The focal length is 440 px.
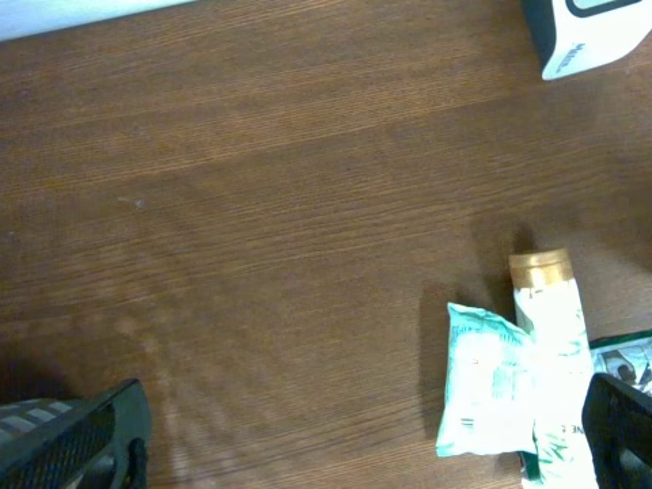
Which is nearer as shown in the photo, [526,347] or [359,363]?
[526,347]

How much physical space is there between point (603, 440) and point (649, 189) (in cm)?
39.1

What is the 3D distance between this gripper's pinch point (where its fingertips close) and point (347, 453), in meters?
0.325

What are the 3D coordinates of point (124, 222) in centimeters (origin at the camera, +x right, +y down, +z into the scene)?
(-17.9, -2.0, 41.2)

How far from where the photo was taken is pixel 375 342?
0.388 meters

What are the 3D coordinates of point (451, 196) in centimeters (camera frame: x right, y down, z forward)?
(11.4, -4.4, 39.0)

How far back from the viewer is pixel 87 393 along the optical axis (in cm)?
40.4

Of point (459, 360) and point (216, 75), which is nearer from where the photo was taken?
point (459, 360)

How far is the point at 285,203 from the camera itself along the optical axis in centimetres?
40.2

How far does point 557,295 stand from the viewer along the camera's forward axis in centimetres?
33.5

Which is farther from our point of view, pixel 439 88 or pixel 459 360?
pixel 439 88

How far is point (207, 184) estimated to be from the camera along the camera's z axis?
1.339 feet

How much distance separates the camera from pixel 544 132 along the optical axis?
38.7cm

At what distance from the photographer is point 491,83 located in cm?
39.4

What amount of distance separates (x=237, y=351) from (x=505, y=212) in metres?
0.270

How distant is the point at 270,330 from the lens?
0.395 m

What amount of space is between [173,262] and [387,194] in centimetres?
20.0

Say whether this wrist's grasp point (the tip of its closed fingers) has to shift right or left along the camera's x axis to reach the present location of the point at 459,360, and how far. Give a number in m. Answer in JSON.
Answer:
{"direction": "right", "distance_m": 0.101}

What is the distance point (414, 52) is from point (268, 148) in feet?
0.531

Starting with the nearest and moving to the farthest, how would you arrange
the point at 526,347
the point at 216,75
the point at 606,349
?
the point at 526,347 < the point at 606,349 < the point at 216,75

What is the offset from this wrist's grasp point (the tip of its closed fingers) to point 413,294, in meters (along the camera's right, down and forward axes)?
(0.070, 0.010, 0.293)

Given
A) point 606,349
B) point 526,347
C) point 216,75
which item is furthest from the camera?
point 216,75

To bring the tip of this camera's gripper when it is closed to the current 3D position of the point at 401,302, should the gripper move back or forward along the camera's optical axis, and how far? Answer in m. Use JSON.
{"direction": "forward", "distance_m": 0.293}

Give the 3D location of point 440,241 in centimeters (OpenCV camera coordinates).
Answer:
(10.3, -0.3, 38.9)

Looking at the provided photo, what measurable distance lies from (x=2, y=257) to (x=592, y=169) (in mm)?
538

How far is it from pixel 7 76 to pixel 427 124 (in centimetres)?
38.4

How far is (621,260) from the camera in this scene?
0.375 metres
